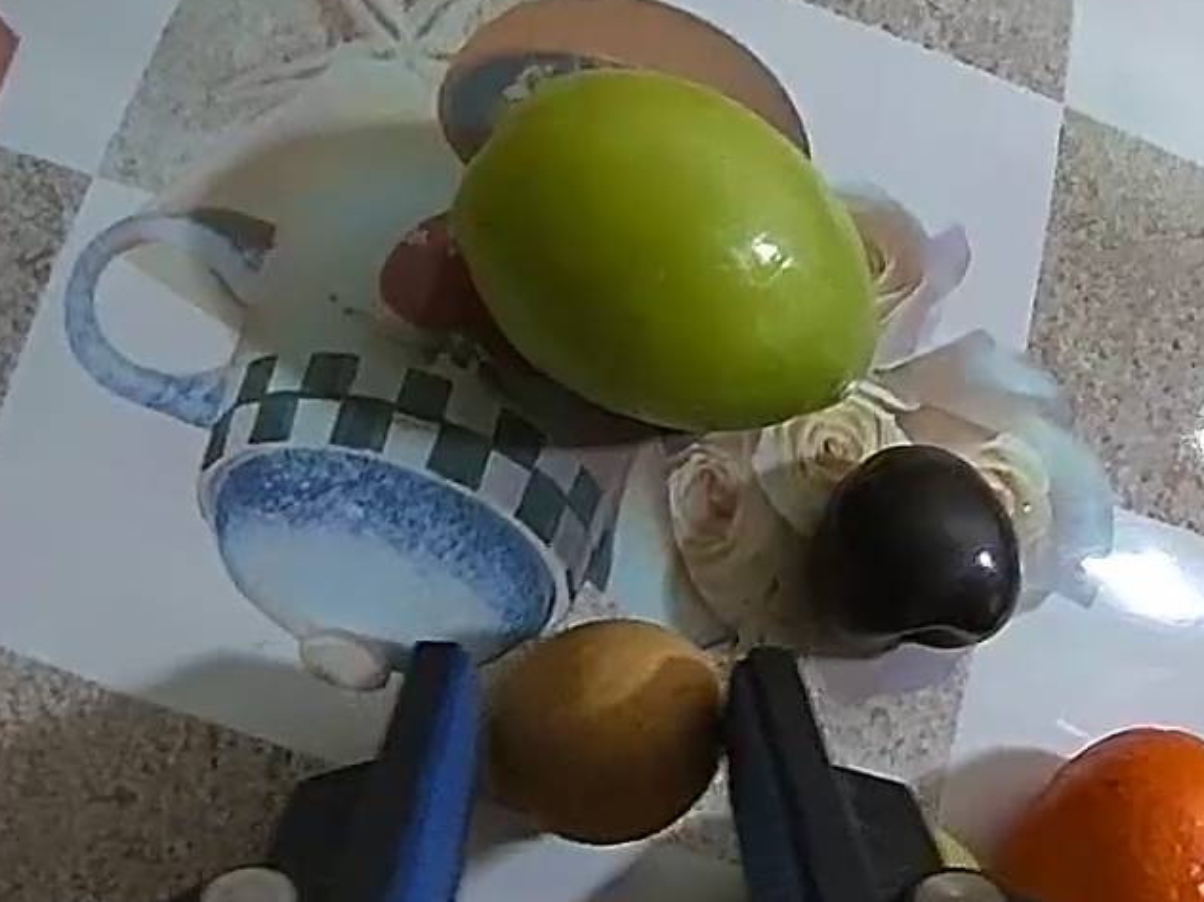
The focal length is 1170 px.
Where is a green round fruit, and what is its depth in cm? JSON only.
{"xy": [647, 235], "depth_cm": 12.2}
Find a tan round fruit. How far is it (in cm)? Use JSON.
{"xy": [605, 716], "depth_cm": 12.0}
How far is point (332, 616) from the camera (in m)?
0.137
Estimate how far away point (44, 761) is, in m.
0.125
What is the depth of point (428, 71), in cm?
15.8
